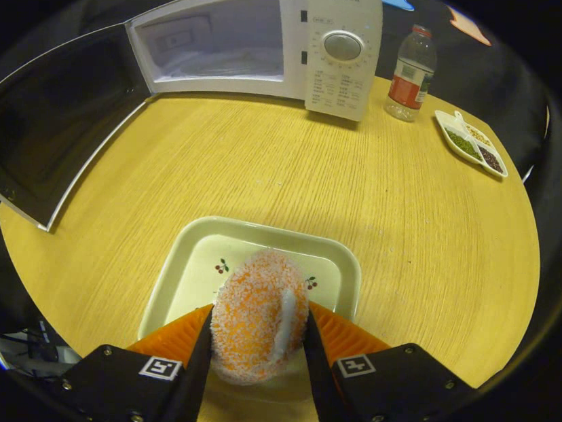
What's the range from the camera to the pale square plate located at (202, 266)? 162 mm
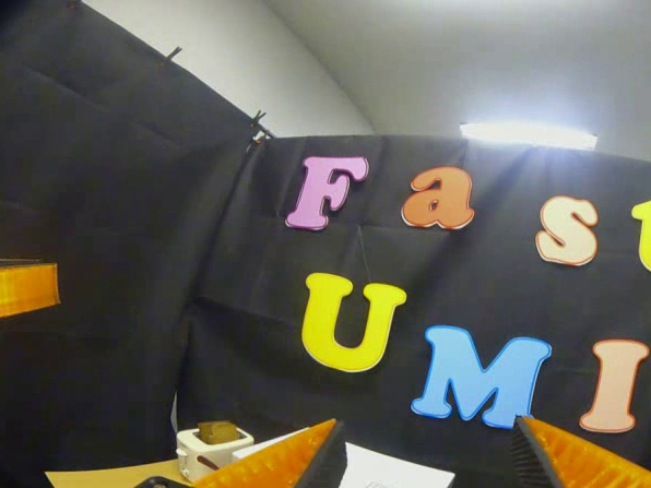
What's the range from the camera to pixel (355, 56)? 2506 mm
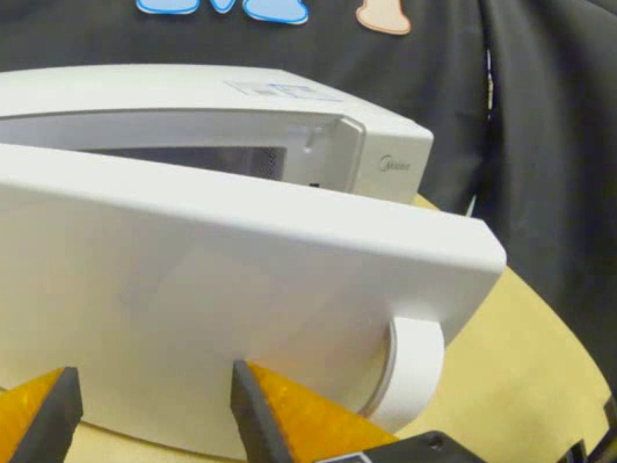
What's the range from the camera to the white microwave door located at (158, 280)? 129 mm
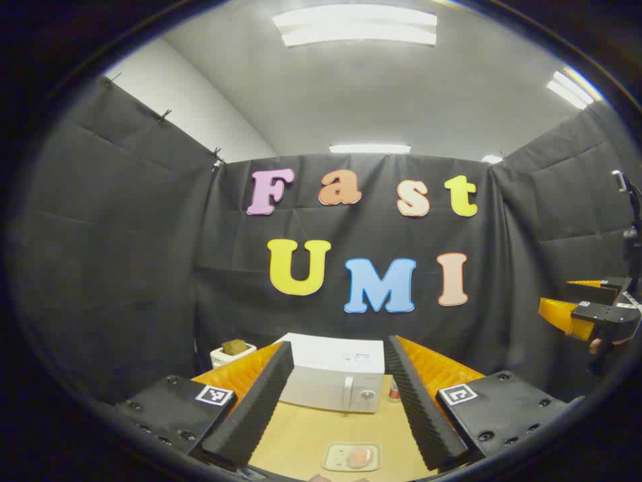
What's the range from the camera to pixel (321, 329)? 1066 mm
